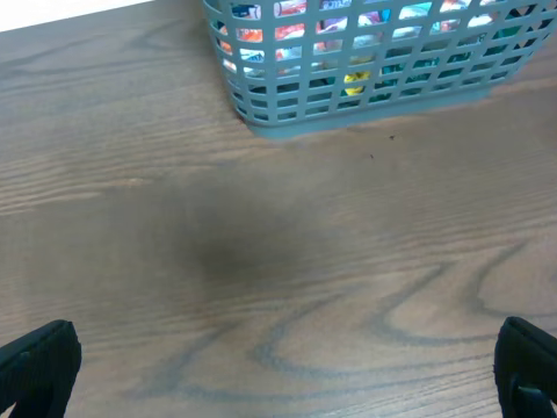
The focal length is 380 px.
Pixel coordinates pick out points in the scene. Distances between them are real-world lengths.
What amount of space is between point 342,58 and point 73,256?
0.341 meters

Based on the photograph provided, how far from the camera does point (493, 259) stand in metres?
0.394

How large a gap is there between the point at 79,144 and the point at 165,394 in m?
0.320

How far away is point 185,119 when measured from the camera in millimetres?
483

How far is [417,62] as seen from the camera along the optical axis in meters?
0.393

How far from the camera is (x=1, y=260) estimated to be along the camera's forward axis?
39.0 centimetres

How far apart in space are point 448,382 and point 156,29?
1.946 feet

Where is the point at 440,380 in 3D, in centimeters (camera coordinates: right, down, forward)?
(14.3, 15.2, 34.1)

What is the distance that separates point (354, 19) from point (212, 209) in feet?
0.768

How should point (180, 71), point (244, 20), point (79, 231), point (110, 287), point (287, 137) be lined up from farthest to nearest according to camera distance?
point (180, 71)
point (287, 137)
point (79, 231)
point (110, 287)
point (244, 20)

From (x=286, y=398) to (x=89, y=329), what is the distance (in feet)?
0.654

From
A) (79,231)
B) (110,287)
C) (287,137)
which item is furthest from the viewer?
(287,137)

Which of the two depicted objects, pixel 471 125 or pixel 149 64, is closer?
pixel 471 125

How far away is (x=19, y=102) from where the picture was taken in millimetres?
500

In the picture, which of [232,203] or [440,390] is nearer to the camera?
[440,390]

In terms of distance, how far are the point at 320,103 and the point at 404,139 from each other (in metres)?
0.125

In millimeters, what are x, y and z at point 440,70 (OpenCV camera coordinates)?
(168, -145, 402)

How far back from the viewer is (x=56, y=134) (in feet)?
1.551

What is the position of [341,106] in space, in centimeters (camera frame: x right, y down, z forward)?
(7.0, -11.6, 42.9)

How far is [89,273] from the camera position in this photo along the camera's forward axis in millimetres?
384

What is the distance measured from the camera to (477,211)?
0.419 meters

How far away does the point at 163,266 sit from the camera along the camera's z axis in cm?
38.8

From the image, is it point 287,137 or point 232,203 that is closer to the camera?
point 232,203
